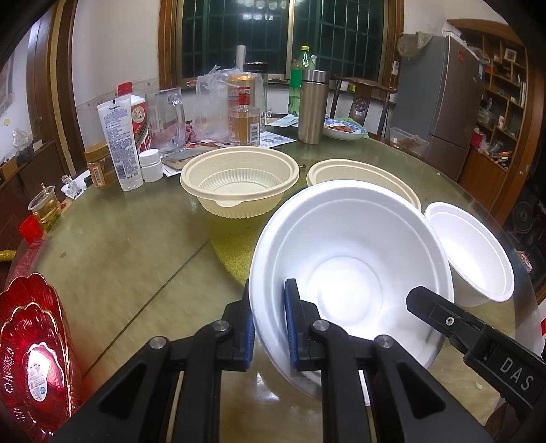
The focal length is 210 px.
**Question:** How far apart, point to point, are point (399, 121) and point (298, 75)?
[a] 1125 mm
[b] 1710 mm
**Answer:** a

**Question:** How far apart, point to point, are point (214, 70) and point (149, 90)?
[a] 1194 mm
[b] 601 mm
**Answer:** a

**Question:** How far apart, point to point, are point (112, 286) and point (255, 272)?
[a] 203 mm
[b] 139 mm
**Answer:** a

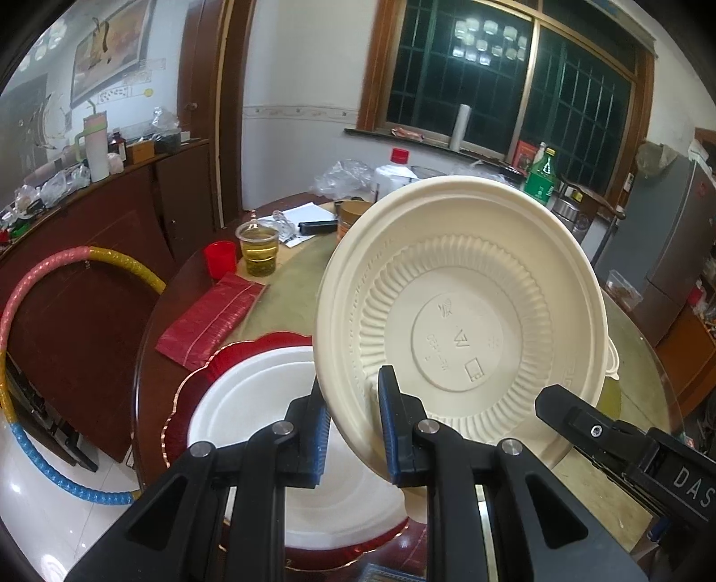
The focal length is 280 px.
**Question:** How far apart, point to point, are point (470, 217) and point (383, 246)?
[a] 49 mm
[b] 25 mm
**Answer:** a

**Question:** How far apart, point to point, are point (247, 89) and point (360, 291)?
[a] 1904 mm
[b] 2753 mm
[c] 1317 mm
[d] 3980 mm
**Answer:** a

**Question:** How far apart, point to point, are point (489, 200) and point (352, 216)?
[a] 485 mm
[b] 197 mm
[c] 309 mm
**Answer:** c

